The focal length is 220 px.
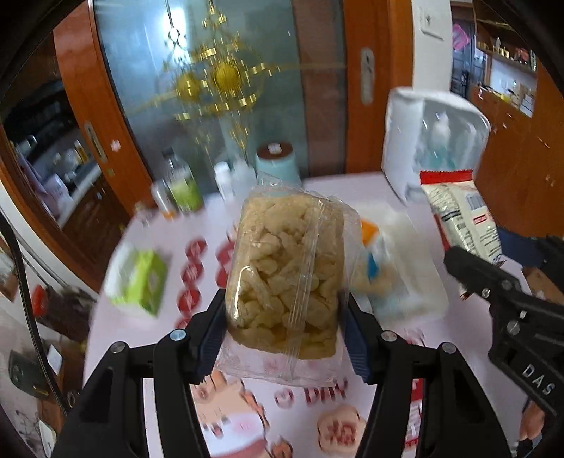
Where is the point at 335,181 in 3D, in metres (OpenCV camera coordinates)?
(0.159, -0.168, 0.606)

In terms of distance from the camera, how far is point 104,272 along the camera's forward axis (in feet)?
3.49

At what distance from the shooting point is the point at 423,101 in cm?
30.8

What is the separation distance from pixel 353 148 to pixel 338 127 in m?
0.08

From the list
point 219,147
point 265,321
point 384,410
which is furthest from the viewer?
point 219,147

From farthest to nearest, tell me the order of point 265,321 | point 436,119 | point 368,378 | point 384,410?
point 436,119 → point 265,321 → point 368,378 → point 384,410

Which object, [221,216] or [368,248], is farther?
[221,216]

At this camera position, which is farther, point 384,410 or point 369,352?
point 369,352

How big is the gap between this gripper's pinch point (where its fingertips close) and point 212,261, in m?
0.37

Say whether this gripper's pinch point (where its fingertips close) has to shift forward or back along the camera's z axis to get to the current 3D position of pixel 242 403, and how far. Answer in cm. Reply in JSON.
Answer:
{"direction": "forward", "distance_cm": 14.1}

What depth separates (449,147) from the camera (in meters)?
0.38

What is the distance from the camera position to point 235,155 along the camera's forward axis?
576 mm

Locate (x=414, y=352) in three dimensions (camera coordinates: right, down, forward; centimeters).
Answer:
(5.2, 4.5, 6.4)

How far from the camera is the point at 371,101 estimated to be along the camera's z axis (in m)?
0.46

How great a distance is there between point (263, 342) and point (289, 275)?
0.03m

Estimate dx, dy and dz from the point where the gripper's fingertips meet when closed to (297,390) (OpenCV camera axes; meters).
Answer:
(0.027, 0.205, 0.149)

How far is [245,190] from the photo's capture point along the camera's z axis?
520 millimetres

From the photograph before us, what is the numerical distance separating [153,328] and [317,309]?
42.1cm

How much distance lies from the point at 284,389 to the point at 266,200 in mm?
312

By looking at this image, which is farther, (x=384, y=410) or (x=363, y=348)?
(x=363, y=348)

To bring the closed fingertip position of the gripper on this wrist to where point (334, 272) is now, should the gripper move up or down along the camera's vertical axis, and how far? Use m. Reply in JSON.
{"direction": "up", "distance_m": 0.018}

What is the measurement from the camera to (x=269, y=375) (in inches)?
3.58

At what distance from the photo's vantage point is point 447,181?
0.11 m

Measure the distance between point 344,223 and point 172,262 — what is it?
0.48 metres

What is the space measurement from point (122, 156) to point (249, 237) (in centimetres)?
64.9

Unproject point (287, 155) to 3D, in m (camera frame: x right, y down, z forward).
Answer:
(0.016, -0.194, 0.478)

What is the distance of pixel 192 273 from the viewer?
452mm
